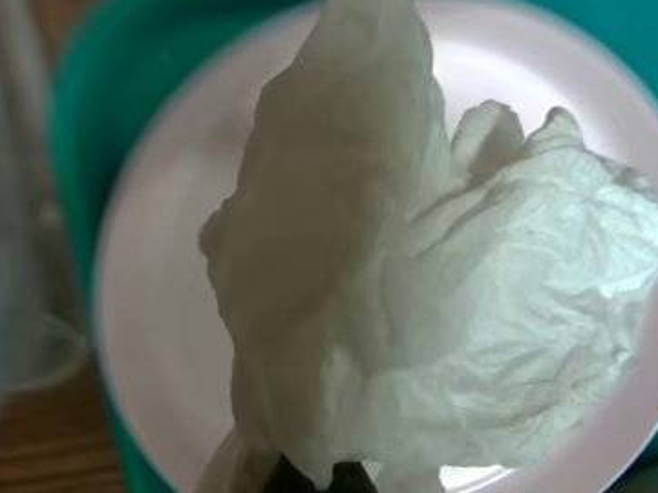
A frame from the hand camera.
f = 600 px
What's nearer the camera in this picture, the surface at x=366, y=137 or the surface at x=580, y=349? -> Comparing the surface at x=366, y=137 with the surface at x=580, y=349, the nearer to the camera is the surface at x=366, y=137.
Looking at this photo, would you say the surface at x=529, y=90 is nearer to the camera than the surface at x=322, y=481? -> No.
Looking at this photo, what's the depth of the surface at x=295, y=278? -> The surface at x=295, y=278 appears at a camera distance of 9.7 centimeters.
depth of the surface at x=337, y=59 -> The estimated depth of the surface at x=337, y=59 from the camera is 9.8 centimeters.
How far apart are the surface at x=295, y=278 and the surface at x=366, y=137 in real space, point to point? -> The straight-line distance between the surface at x=295, y=278 and the surface at x=366, y=137 is 2.5 centimeters.
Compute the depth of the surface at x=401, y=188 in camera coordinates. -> Seen from the camera, the surface at x=401, y=188 lies at a depth of 10.1 centimeters.
